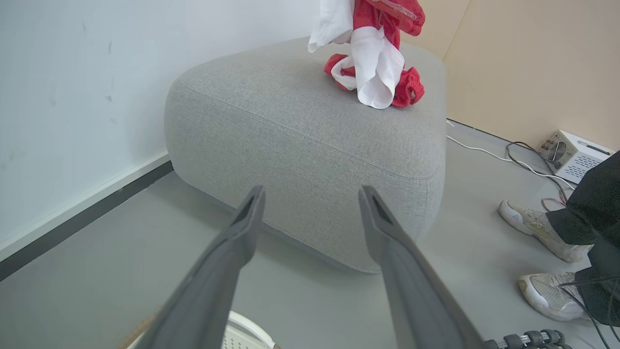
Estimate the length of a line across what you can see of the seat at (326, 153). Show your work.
Actual span ≈ 53.9 cm
Edge pixels: (166, 143), (445, 162)
Span in pixels = √((445 − 166)² + (162 − 143)²) = 280 px
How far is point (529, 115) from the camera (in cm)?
116.9
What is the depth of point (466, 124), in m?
1.329
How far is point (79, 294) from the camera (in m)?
0.412
